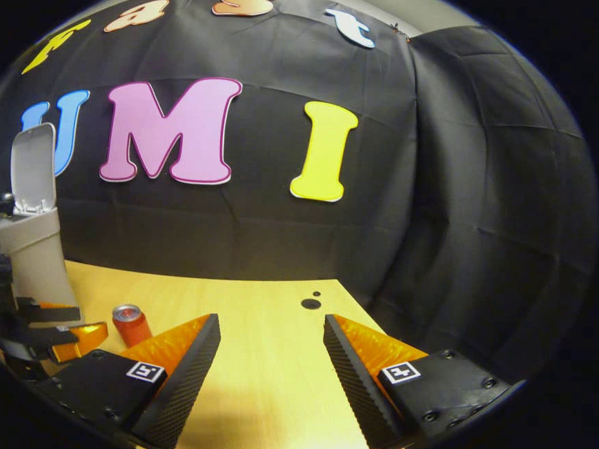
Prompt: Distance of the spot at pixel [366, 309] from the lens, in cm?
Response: 87.3 centimeters.

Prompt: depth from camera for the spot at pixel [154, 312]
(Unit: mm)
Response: 418 millimeters.

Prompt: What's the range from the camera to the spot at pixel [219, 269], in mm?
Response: 620 millimeters.

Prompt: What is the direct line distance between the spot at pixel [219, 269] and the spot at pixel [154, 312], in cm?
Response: 24.9 centimeters.

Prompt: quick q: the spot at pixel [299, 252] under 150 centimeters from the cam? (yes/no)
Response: Yes.

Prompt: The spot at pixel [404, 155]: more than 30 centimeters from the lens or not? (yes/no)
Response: Yes.

